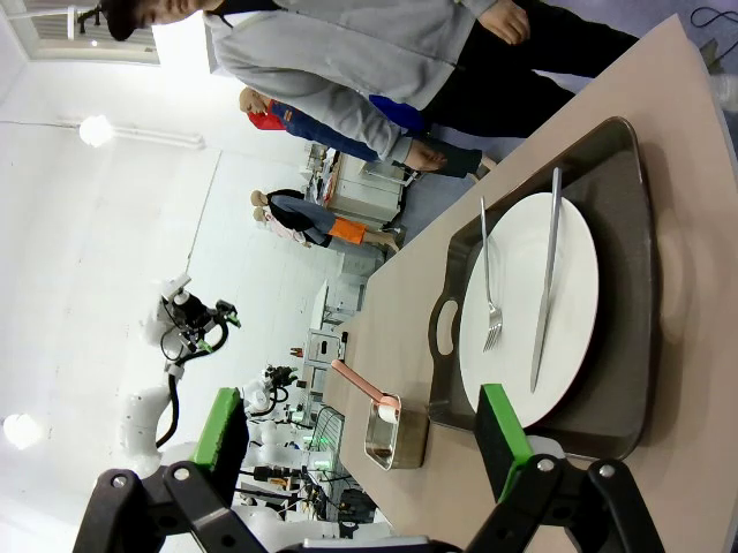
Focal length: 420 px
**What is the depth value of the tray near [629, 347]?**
That's 0.290 meters.

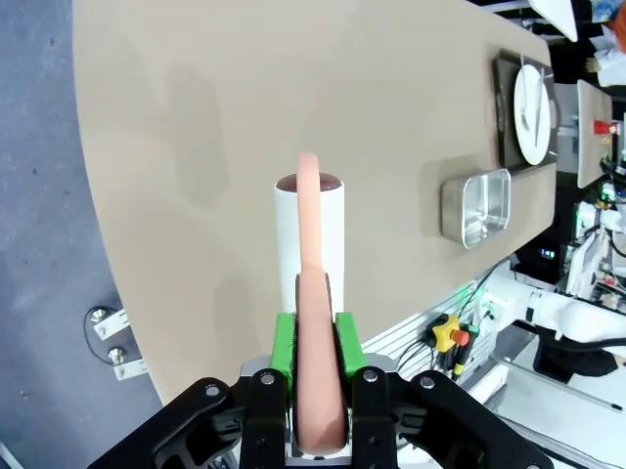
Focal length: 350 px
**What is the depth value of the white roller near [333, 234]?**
That's 0.196 meters.

